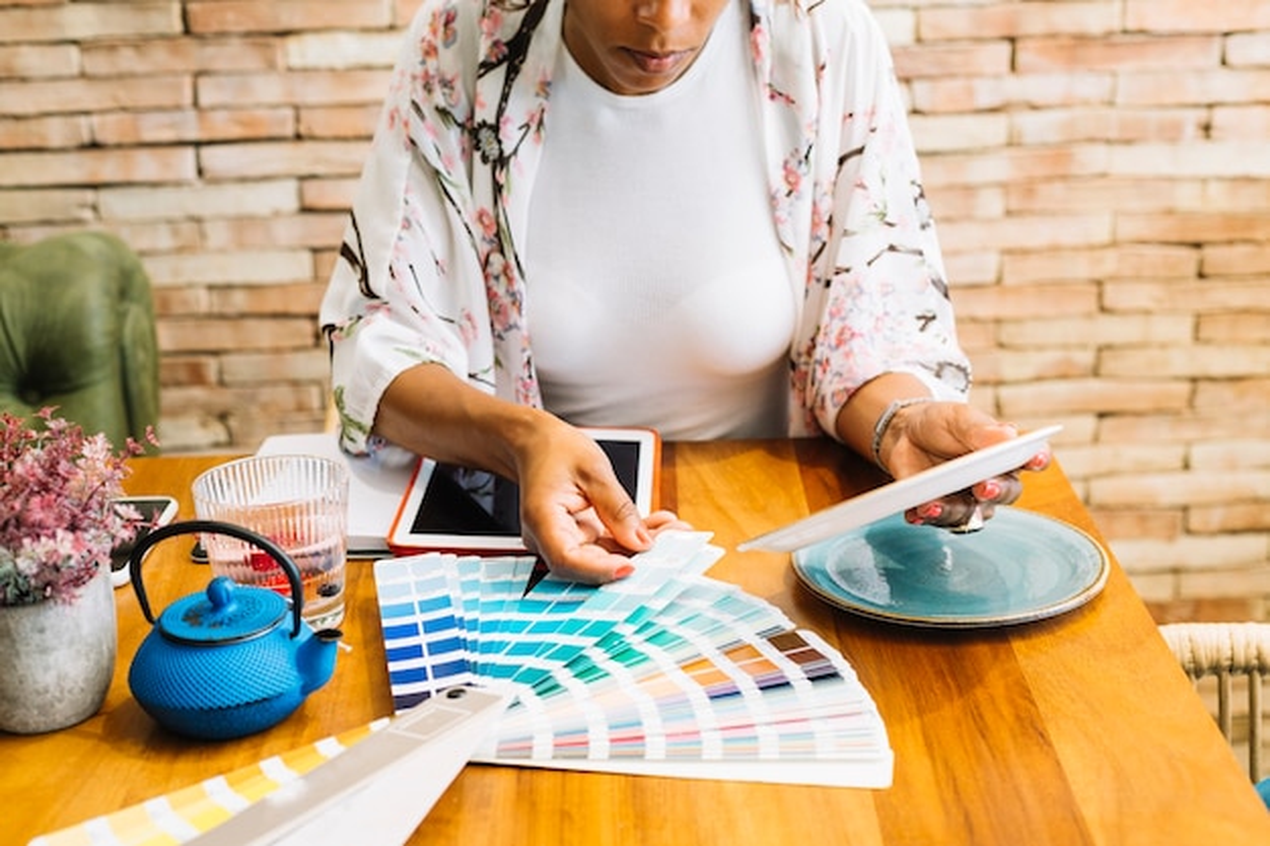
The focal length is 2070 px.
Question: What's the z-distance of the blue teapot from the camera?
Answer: ~1.28 m

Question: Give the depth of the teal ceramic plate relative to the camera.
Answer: ~1.47 m

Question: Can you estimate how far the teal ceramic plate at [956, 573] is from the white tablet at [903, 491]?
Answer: ~0.17 m

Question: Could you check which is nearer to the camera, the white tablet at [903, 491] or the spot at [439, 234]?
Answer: The white tablet at [903, 491]

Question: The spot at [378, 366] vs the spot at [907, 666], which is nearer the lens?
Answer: The spot at [907, 666]

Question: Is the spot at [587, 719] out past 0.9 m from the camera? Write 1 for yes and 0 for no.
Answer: 1

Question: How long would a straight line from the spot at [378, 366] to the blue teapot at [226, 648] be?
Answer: ~0.49 m

